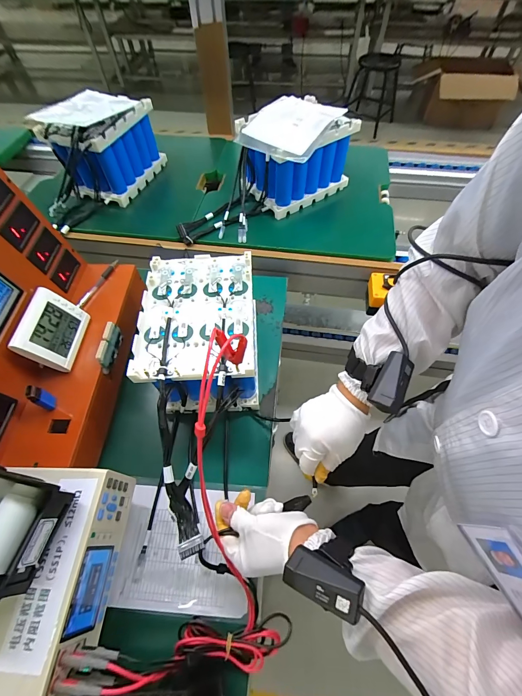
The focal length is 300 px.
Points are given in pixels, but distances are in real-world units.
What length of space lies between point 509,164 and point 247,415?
18.43 inches

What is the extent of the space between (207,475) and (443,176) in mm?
1091

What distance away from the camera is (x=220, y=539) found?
0.384 metres

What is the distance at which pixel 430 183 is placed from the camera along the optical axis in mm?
964

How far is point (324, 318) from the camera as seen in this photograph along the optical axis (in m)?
1.109

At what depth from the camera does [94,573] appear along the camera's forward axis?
367 mm

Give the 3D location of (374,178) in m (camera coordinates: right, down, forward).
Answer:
(0.320, -0.479, 0.860)

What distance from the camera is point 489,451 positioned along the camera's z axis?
9.53 inches

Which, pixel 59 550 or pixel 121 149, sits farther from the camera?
pixel 121 149

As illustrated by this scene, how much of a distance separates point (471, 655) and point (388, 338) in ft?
0.946

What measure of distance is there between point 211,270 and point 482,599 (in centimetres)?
52.2

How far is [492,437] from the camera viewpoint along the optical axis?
0.240m

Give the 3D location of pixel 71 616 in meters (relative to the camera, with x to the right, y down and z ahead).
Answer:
(-0.203, 0.286, 0.324)

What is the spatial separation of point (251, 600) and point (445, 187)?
1.182 m

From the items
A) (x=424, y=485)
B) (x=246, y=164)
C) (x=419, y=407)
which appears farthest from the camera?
(x=246, y=164)

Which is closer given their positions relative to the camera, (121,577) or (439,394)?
(121,577)

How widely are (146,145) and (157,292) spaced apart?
0.563 metres

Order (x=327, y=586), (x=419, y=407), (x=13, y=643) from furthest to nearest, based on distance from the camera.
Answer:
(x=419, y=407) > (x=13, y=643) > (x=327, y=586)

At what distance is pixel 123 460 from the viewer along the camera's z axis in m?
0.518

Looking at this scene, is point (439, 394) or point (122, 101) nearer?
point (439, 394)

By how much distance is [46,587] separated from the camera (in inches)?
12.93

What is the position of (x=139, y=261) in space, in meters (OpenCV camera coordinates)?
(-0.318, -0.225, 0.794)

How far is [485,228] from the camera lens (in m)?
0.288
